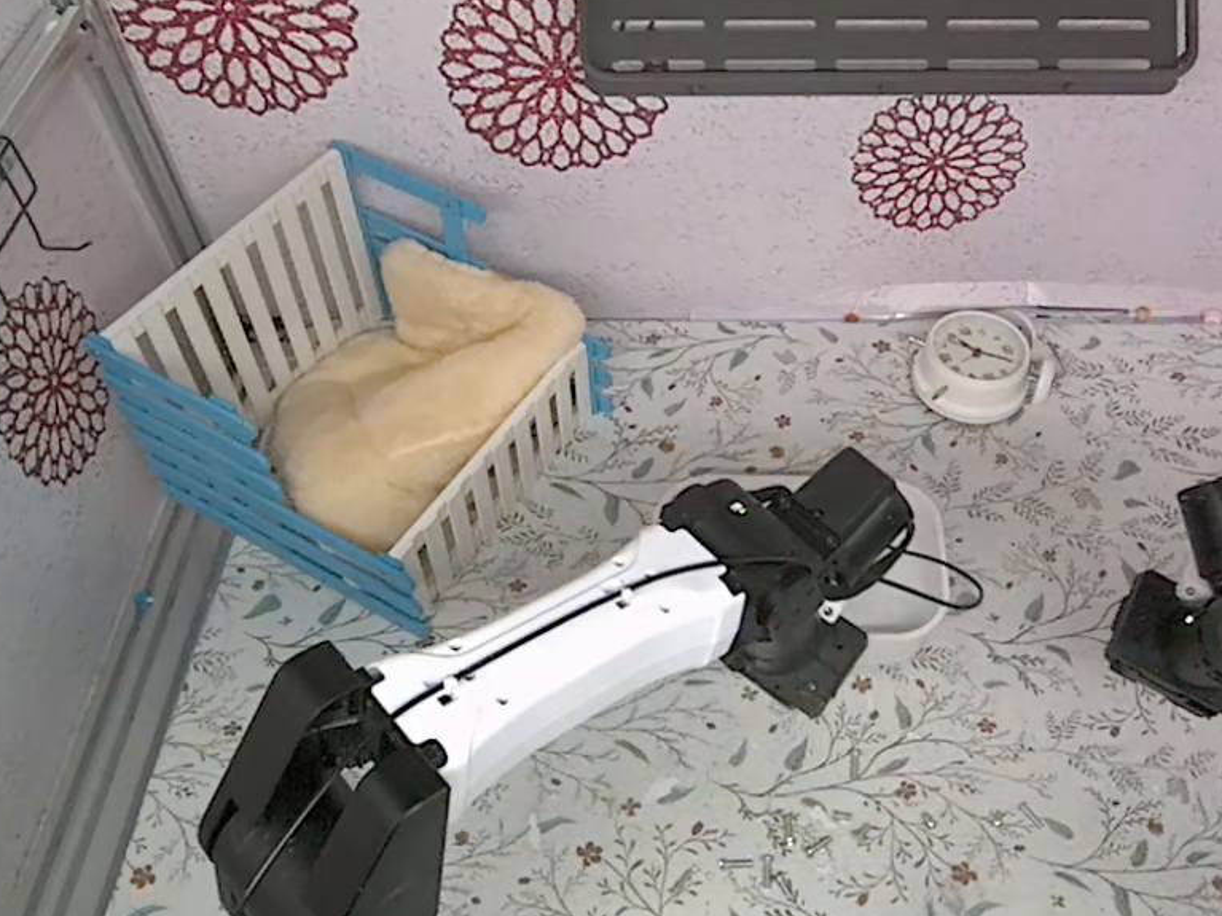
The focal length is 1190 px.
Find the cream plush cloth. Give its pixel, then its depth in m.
(461, 340), 1.118 m
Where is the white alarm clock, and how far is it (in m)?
(977, 365), 1.150 m
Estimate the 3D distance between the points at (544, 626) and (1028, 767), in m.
0.541
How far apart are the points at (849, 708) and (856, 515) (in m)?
0.351
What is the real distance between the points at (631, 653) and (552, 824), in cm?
42.5
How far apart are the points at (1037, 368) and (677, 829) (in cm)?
55.7
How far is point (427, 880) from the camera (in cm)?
48.4
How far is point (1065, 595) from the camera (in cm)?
103.4
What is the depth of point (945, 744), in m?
0.944
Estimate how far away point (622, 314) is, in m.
1.267
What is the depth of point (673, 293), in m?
1.255
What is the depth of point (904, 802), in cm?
91.4
